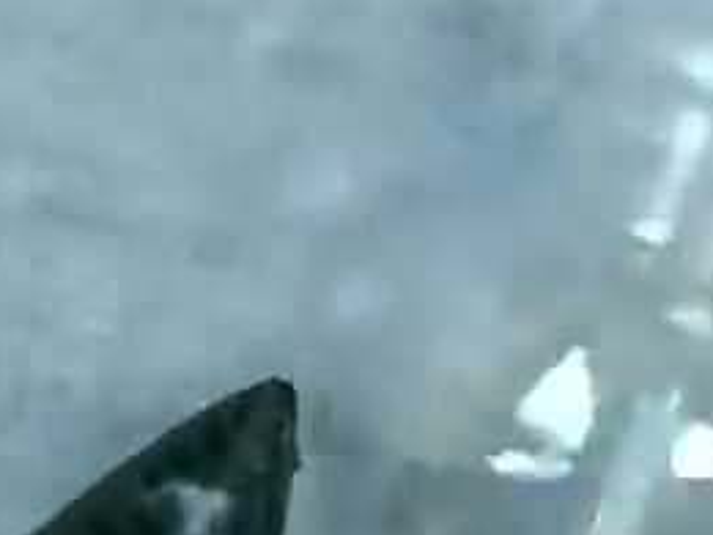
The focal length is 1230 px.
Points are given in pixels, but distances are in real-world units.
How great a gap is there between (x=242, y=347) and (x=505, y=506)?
0.033 meters

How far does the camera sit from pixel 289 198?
118 mm

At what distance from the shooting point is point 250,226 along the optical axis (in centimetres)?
12.0

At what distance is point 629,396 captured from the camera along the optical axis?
0.124m

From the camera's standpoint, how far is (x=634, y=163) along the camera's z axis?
11.4 centimetres

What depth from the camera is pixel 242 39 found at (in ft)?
0.366

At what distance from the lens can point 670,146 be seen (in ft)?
0.369

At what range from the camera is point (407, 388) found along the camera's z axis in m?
0.126

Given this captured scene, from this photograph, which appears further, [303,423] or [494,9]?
[303,423]

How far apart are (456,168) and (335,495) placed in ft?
0.129

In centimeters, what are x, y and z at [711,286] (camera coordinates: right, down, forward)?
(3.4, 0.2, 11.8)

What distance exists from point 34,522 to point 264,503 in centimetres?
4.0

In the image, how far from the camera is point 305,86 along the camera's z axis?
0.113 metres

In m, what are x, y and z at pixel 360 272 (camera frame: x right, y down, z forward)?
(0.000, 0.001, 0.121)

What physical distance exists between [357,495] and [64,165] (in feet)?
0.151

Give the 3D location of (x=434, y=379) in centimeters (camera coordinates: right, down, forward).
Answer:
(0.8, 1.1, 12.5)

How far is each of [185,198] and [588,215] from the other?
39mm

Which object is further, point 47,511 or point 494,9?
point 47,511

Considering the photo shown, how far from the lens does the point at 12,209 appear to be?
0.397 ft

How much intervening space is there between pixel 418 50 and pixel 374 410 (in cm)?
3.8
